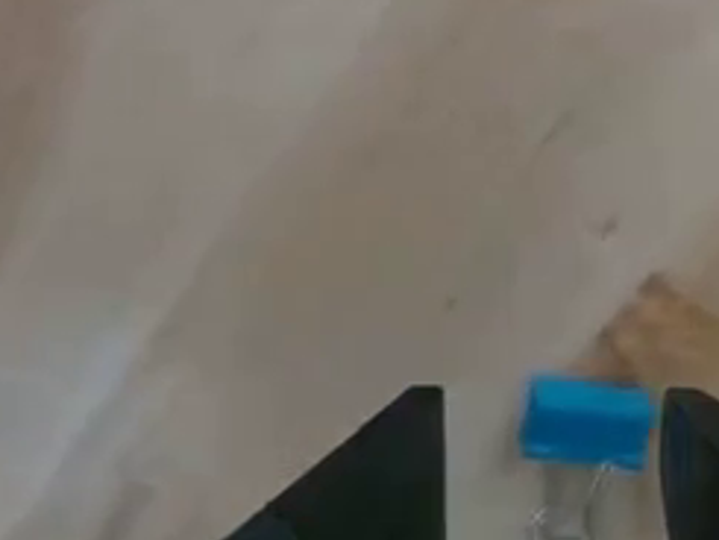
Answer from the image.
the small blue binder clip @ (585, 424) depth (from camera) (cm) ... 12.2
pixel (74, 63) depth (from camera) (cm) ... 11.1
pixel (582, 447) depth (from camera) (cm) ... 12.4
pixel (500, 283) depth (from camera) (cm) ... 12.0
